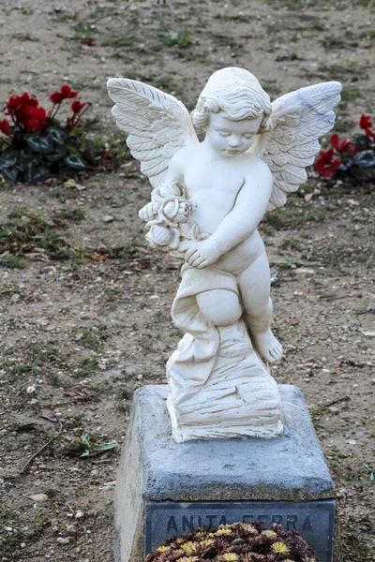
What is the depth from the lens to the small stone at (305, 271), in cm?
684.4
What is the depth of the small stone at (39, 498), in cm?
457.0
